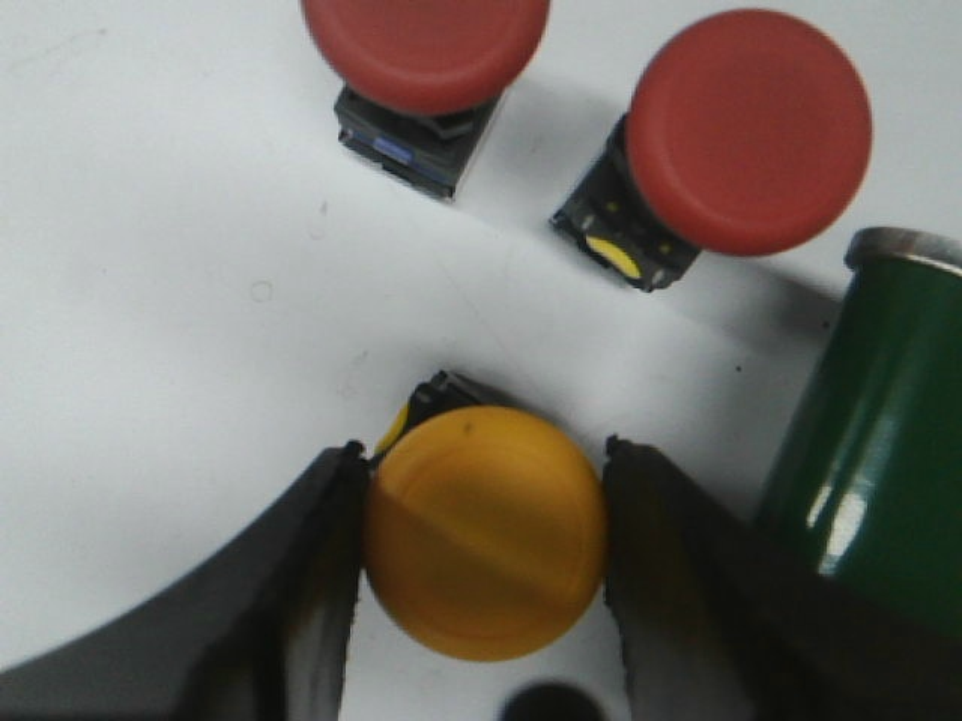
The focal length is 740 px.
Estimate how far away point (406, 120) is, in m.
0.148
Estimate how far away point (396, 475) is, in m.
0.118
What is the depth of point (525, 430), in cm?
12.0
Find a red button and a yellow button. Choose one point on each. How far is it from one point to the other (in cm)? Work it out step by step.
Red button: at (749, 126), depth: about 11.5 cm
Yellow button: at (486, 529), depth: about 11.5 cm
Difference across the image: about 7.5 cm
Depth difference = 11.5 - 11.5 = 0.0 cm
Total distance = sqrt(difference across the image^2 + depth difference^2) = sqrt(7.5^2 + 0.0^2) = 7.5 cm
